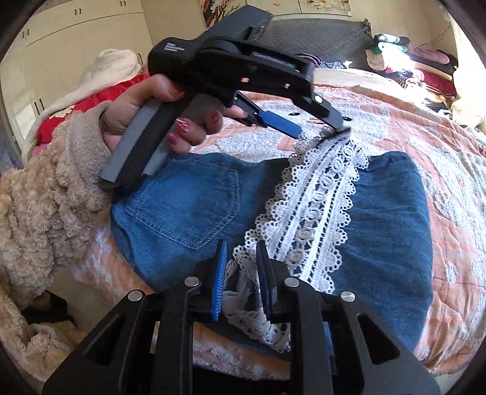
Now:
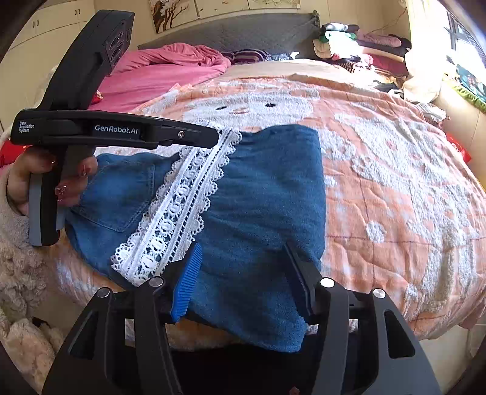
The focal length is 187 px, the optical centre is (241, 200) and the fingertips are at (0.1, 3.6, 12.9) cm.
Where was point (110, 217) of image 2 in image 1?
[177, 228]
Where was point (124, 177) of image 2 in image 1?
[196, 180]
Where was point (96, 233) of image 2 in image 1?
[159, 245]
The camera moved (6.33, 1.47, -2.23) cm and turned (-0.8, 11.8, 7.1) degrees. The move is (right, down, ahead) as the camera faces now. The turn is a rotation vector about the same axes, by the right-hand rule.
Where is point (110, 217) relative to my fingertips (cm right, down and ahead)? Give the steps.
Same point in image 1: (177, 228)
Lens distortion: too large to triangulate
Depth ≈ 18.4 cm
Right of the camera ≈ -15.8 cm
Down from the camera ≈ 2.1 cm
Offset = (right, down, depth) − fingertips = (-15.8, 2.1, 18.4) − (0.1, 3.6, 12.9) = (-15.9, -1.5, 5.5) cm
Between the fingers? no
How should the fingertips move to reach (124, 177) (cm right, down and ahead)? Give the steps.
Same point in image 1: (196, 180)
Lens distortion: too large to triangulate
Depth ≈ 21.5 cm
Right of the camera ≈ -15.8 cm
Down from the camera ≈ -3.0 cm
Offset = (right, down, depth) − fingertips = (-15.8, -3.0, 21.5) − (0.1, 3.6, 12.9) = (-15.9, -6.6, 8.6) cm
Between the fingers? no
